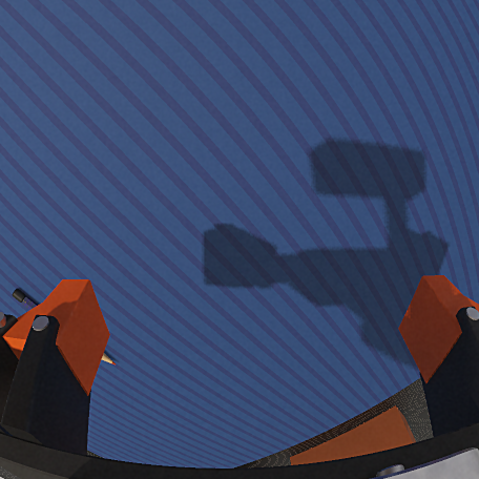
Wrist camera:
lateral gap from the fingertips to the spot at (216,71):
Left by 0.016 meters
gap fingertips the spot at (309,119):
0.116 meters
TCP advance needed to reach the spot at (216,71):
0.104 meters
